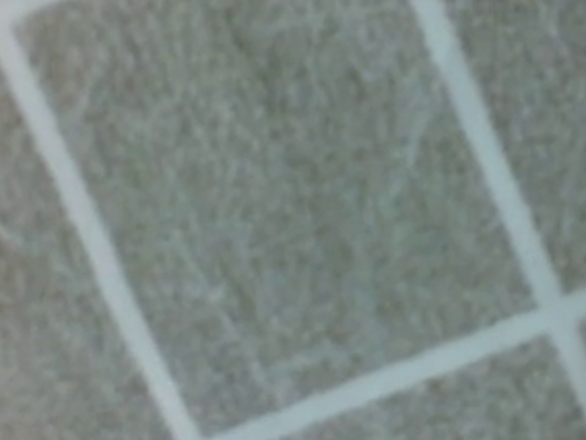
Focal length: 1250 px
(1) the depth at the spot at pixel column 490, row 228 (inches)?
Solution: 5 inches
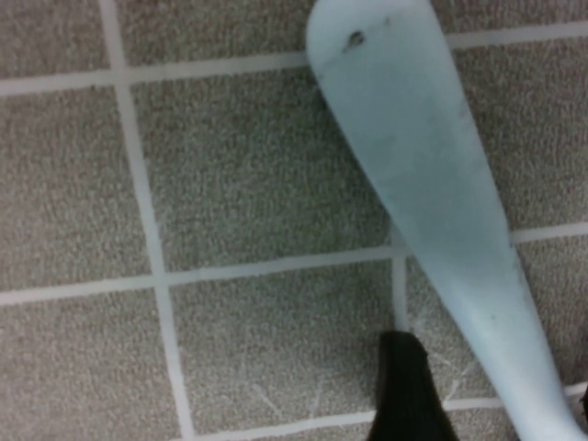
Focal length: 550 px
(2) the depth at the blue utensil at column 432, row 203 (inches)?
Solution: 4 inches
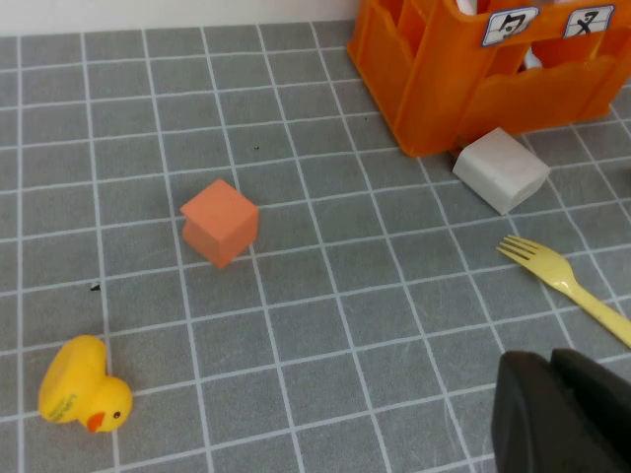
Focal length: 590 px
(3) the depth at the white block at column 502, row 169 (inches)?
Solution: 18 inches
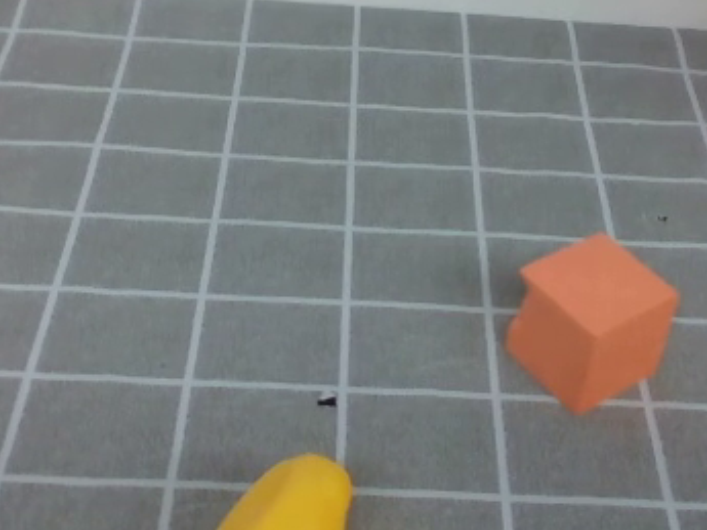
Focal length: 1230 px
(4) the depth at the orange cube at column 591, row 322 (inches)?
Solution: 15 inches
